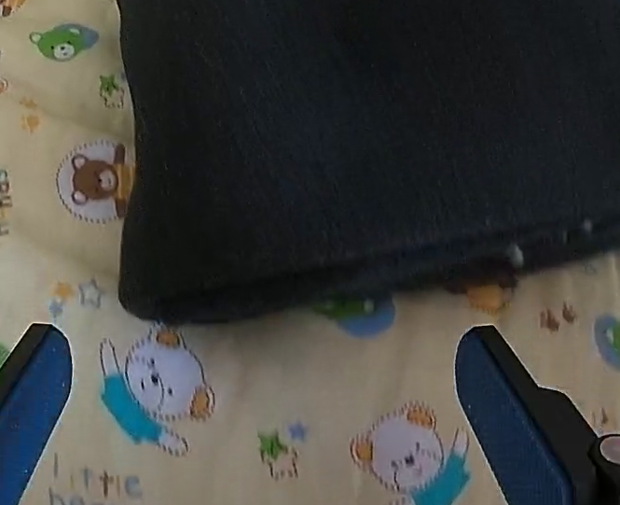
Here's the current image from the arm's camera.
closest between the point at [278, 27] and the point at [614, 367]:
the point at [278, 27]
line length the yellow bear-print bedsheet @ [254, 500] to the point at [284, 363]:
4.1 cm
depth of the black pants @ [394, 99]:
14.7 cm
